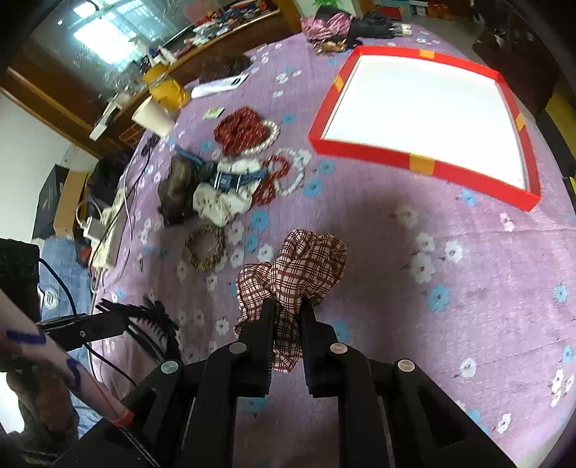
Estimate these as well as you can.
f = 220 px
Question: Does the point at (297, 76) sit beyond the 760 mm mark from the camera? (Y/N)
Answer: N.

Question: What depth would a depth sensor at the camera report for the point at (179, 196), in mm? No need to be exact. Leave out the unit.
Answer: 253

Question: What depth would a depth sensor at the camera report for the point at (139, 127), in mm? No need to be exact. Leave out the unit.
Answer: 818

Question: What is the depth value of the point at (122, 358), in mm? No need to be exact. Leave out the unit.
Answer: 280

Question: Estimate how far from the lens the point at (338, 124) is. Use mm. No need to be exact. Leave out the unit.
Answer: 239

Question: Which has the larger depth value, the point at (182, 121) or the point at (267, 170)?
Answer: point at (182, 121)

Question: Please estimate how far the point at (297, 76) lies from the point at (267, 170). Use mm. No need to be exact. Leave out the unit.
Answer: 235

